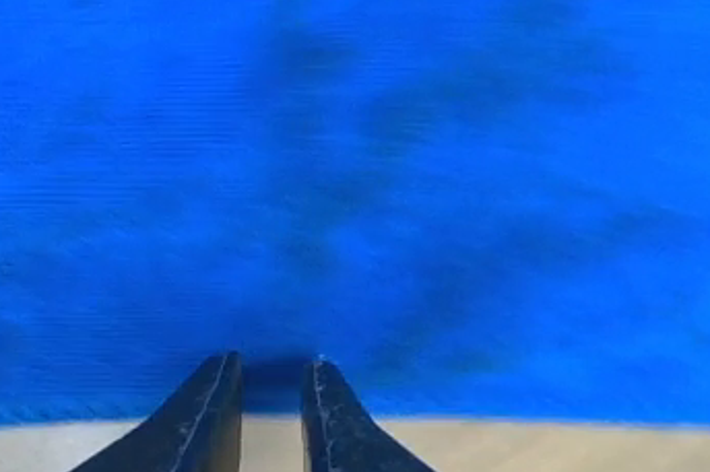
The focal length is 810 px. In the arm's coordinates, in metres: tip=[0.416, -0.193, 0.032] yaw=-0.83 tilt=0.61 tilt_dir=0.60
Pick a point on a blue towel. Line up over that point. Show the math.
Blue towel: at (527, 97)
Going straight down, the gripper lands at: (265, 348)
Gap right in the picture ≈ 0.050 m
Gap up in the picture ≈ 0.049 m
Picture right, in the arm's axes = (cos(yaw), sin(yaw)) = (cos(-0.83), sin(-0.83)) = (0.675, -0.738)
Picture up, in the arm's axes = (-sin(yaw), cos(yaw)) = (0.738, 0.675)
Move = gap right × picture right + gap up × picture up = 0.050 × (0.675, -0.738) + 0.049 × (0.738, 0.675) = (0.070, -0.004) m
Goal = tip + move = (0.416, -0.193) + (0.070, -0.004) = (0.486, -0.197) m
Length of the move = √(0.070² + (-0.004)²) = 0.070 m
Lined up to begin with (within 0.02 m)? 0.070 ≥ 0.02, so no
